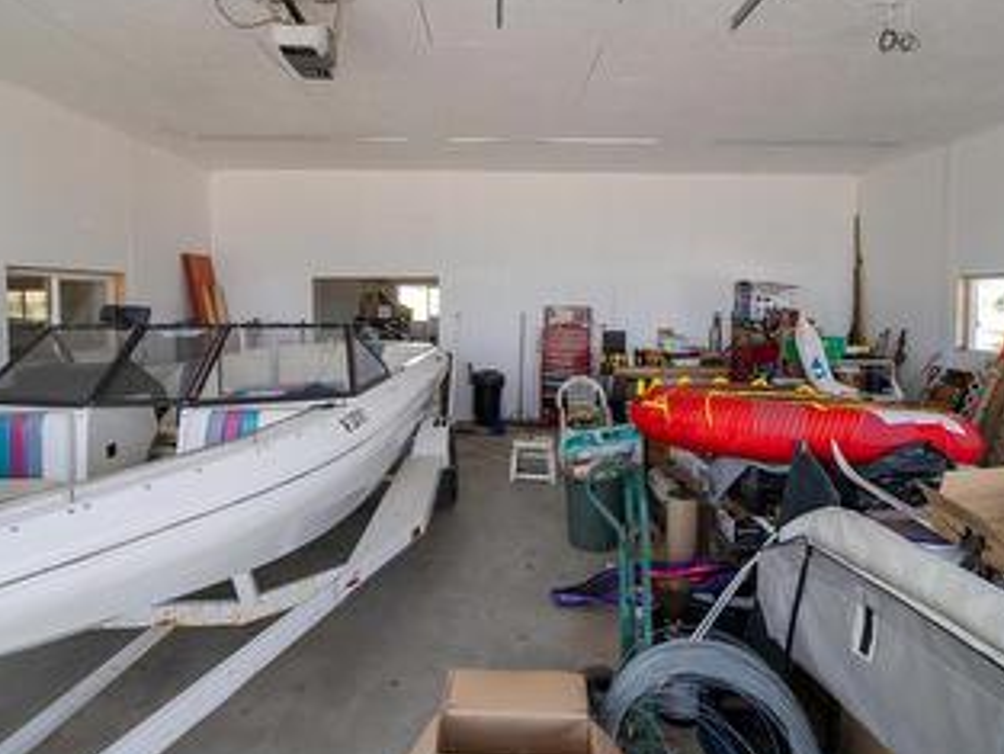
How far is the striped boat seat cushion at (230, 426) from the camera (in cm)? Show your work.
Opposite edges: (207, 428), (261, 422)
Physical size ≈ 20.4 cm
Size in the image = √((261 − 207)² + (428 − 422)²) = 54 px
Focal length ≈ 560 px
Depth = focal length × physical size / size in the image = 560 × 20.4 / 54 = 211.6 cm
